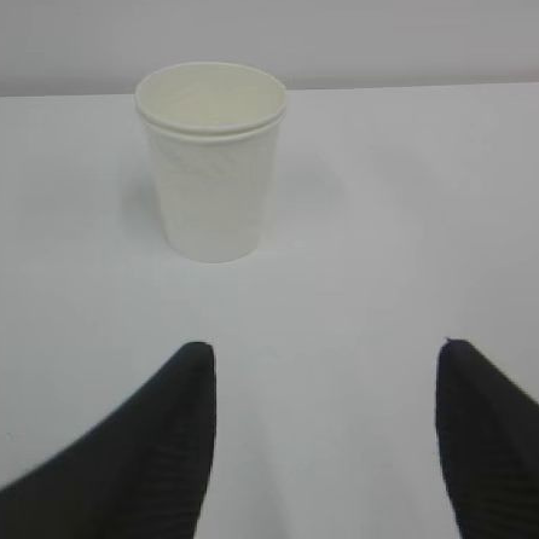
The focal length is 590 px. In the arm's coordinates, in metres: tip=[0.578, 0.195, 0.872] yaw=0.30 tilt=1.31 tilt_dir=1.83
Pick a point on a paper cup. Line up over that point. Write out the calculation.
Paper cup: at (213, 158)
Spot straight below the gripper: below the picture
Error right in the picture ≈ -0.043 m
Error up in the picture ≈ 0.156 m
Picture right, in the arm's axes = (cos(yaw), sin(yaw)) = (cos(0.30), sin(0.30)) = (0.955, 0.296)
Picture up, in the arm's axes = (-sin(yaw), cos(yaw)) = (-0.296, 0.955)
Move = error right · picture right + error up · picture up = -0.043 · (0.955, 0.296) + 0.156 · (-0.296, 0.955) = (-0.087, 0.136) m
Target = tip + move = (0.578, 0.195) + (-0.087, 0.136) = (0.491, 0.331) m
Length of the move = √((-0.087)² + 0.136²) = 0.161 m
Lined up before moving (within 0.02 m)? 0.161 ≥ 0.02, so no
